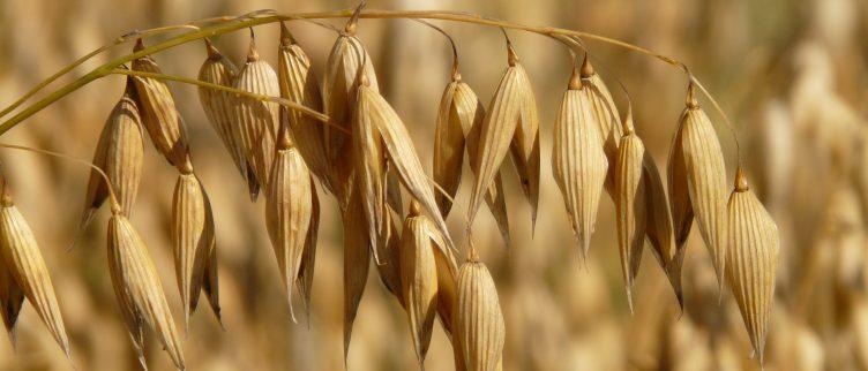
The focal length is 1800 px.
In the real world, how long is the oat stem located at (227, 89) (centimetres)? Round it. Tell me briefly.
Answer: 3 cm end to end.
Roughly how far is the oat stem located at (227, 89) from the ribbed grain husk located at (700, 182) in the actual scene (centimetres)? Round it. Tell me briefly.
Answer: It's about 6 cm.
Find the depth of the ribbed grain husk located at (700, 182). Give it in centimetres. Round it. Tell me briefly.
Answer: Maybe 21 cm.
